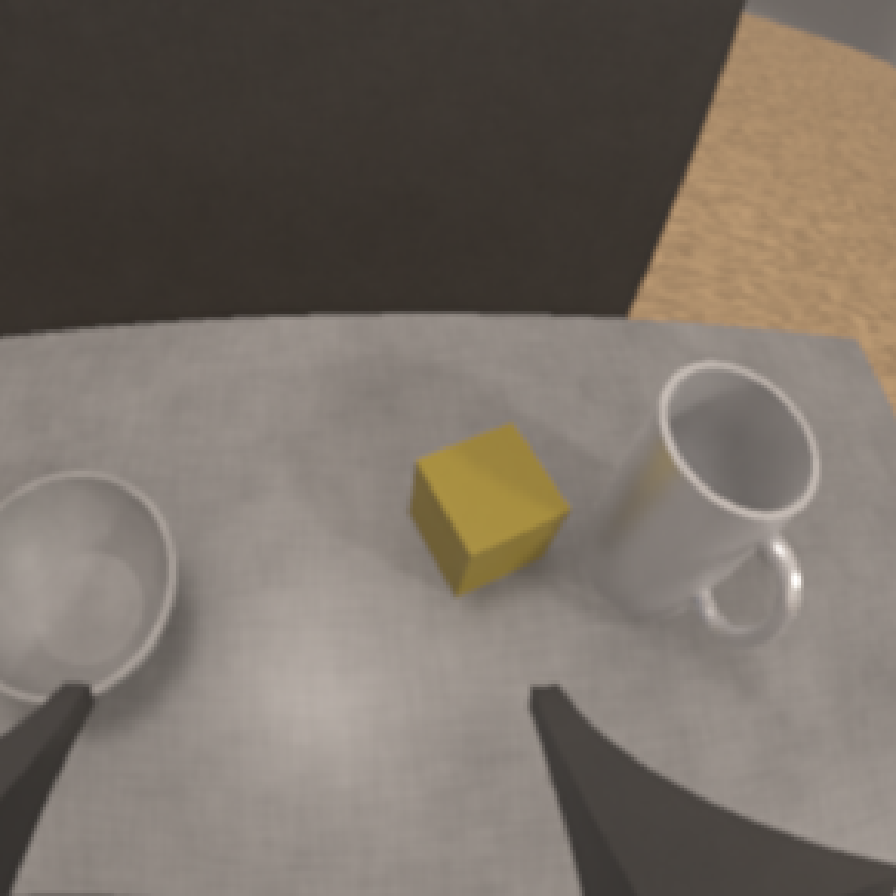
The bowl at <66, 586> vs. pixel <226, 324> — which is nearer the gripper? The bowl.
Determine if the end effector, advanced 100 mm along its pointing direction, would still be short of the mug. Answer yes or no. Yes.
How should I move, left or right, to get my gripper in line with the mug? Right.
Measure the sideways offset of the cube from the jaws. 61 mm right.
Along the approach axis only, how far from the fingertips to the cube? 180 mm.
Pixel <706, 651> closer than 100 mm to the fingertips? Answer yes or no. No.
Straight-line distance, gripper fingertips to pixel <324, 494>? 245 mm.
